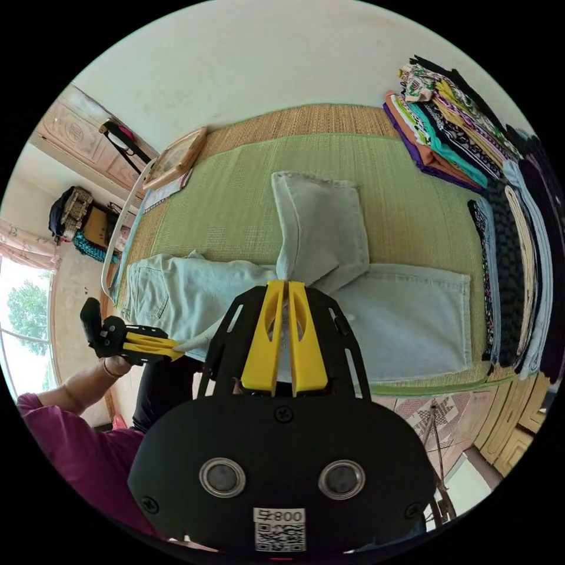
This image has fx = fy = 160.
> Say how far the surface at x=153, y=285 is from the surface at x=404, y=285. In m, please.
Estimated: 0.725m.
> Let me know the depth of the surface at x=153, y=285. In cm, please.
Depth: 46.4cm.
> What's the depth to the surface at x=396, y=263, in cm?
31.1cm from the camera.
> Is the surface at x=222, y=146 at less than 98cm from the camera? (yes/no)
yes
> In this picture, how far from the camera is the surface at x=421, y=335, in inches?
10.4in or so.
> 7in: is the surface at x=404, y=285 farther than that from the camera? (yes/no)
yes
